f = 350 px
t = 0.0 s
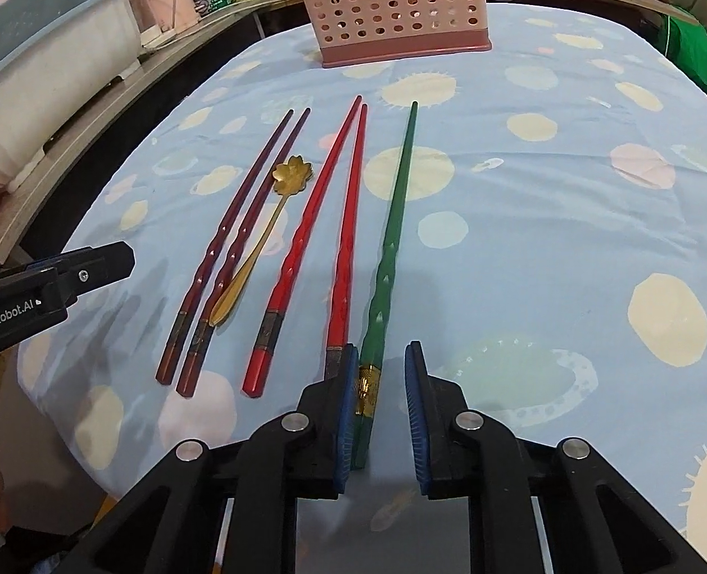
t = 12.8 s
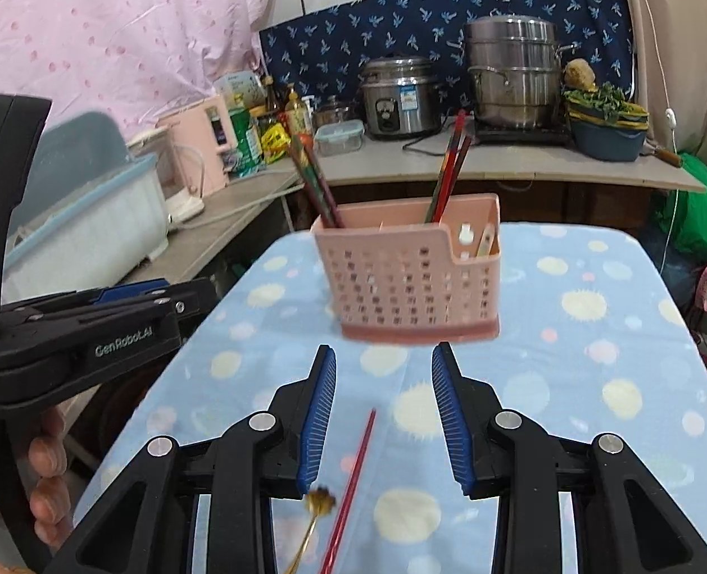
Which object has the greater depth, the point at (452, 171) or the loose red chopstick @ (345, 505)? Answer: Comparing the loose red chopstick @ (345, 505) and the point at (452, 171), the more distant object is the point at (452, 171).
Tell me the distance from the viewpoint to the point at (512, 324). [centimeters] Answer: The camera is separated from the point at (512, 324) by 37.2 cm.
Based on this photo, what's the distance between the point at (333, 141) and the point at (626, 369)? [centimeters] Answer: The segment joining the point at (333, 141) and the point at (626, 369) has a length of 91.7 cm.
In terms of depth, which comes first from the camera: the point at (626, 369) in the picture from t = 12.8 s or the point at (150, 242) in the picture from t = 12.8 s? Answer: Between the point at (150, 242) in the picture from t = 12.8 s and the point at (626, 369) in the picture from t = 12.8 s, the nearer to the camera turns out to be the point at (626, 369) in the picture from t = 12.8 s.
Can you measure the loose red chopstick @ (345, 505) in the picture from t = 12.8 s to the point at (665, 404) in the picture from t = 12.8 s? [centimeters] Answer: The straight-line distance between the loose red chopstick @ (345, 505) in the picture from t = 12.8 s and the point at (665, 404) in the picture from t = 12.8 s is 31.7 cm.
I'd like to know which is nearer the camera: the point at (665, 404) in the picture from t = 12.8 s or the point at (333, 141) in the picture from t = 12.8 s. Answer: Comparing the point at (665, 404) in the picture from t = 12.8 s with the point at (333, 141) in the picture from t = 12.8 s, the nearer to the camera is the point at (665, 404) in the picture from t = 12.8 s.
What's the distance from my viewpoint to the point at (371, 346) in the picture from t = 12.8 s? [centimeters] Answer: The point at (371, 346) in the picture from t = 12.8 s lies at roughly 39.9 cm from the camera.
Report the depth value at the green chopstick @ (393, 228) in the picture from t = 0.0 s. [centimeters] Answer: From where the picture was taken, the green chopstick @ (393, 228) in the picture from t = 0.0 s is about 16.9 cm away.
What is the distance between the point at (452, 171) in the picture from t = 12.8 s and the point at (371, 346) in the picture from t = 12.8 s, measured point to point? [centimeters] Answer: The point at (452, 171) in the picture from t = 12.8 s and the point at (371, 346) in the picture from t = 12.8 s sit about 21.4 cm from each other.
